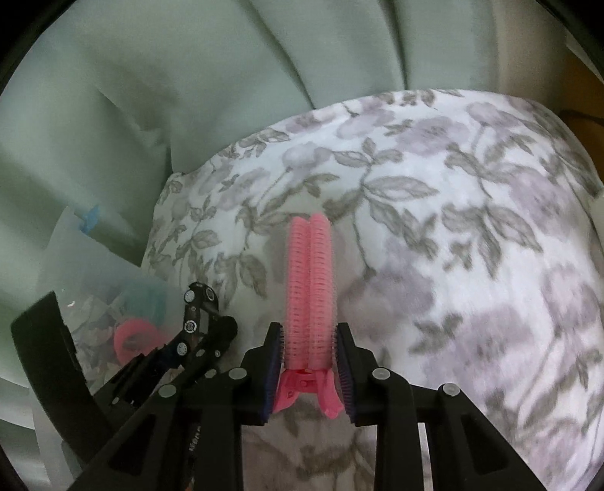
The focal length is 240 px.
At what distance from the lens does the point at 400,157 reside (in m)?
0.183

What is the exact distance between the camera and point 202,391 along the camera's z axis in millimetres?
65

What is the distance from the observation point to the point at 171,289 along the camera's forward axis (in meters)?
0.221

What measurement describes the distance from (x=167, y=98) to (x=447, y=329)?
1.231 feet

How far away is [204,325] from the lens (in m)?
0.163

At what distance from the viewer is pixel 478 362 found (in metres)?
0.093

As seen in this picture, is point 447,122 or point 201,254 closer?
point 447,122

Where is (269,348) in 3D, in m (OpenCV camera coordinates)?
(-0.014, 0.043, 0.092)

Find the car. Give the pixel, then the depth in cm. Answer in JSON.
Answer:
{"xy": [198, 311], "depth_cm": 16.7}

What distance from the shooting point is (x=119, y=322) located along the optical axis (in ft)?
0.522

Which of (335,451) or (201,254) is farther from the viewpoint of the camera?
(201,254)

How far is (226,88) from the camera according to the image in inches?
9.02

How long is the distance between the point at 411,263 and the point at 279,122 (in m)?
0.240

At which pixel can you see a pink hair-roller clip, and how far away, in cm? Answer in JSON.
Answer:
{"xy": [309, 288], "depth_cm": 12.2}

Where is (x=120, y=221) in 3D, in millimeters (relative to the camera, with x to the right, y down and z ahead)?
(-352, -56, 354)

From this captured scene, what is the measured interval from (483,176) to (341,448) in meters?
0.221

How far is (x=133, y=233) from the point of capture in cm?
38.4

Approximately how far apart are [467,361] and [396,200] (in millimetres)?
124

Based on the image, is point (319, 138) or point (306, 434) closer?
point (306, 434)
